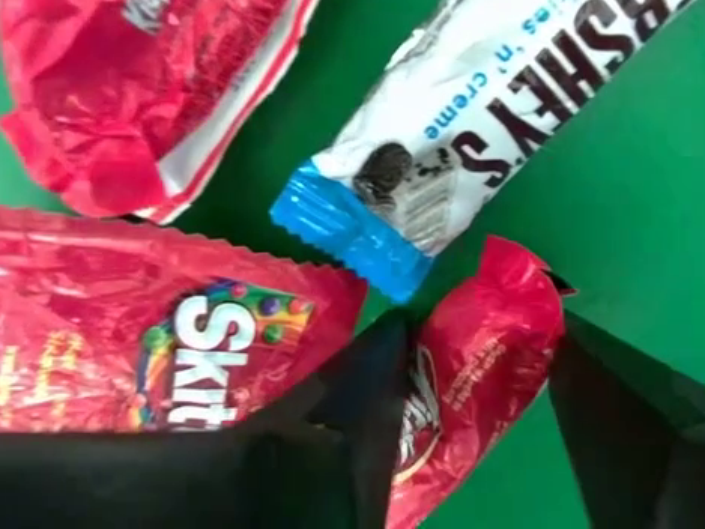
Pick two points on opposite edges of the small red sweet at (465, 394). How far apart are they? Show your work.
Physical span: about 2.1 cm
Edges: (417, 358), (508, 427)
Span in the image = sqrt((508 - 417)^2 + (427 - 358)^2) = 114 px
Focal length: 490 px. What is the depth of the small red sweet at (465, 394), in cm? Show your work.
Depth = focal length * physical span / span in the image = 490 * 2.1 / 114 = 9.0 cm
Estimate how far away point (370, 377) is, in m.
0.074
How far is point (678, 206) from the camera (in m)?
0.096
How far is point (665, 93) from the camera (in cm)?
8.7
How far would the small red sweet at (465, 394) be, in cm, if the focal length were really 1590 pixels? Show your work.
Depth = focal length * physical span / span in the image = 1590 * 2.1 / 114 = 29.3 cm
